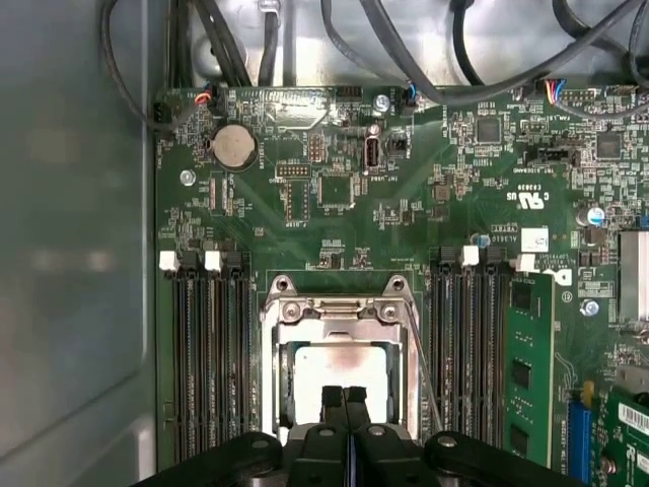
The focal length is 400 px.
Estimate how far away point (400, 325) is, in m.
0.189
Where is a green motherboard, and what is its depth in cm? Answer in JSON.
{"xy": [499, 203], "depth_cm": 19.4}
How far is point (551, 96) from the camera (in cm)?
17.5
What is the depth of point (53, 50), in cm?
12.7
